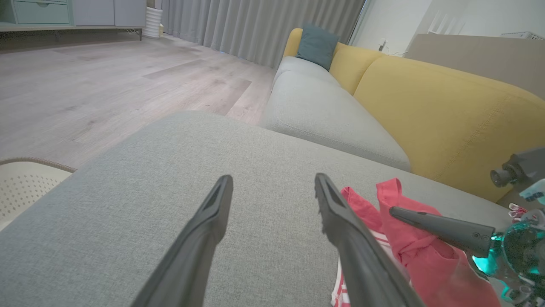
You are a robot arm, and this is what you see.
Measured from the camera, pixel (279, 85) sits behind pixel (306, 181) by 78.8 cm.
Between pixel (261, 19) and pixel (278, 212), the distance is 372.0 cm.
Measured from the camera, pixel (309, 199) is 32.6 cm away.
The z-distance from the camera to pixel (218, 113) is 141.5 cm.
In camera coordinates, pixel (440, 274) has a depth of 17.8 cm.
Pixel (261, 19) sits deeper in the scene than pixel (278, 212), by 291.5 cm.
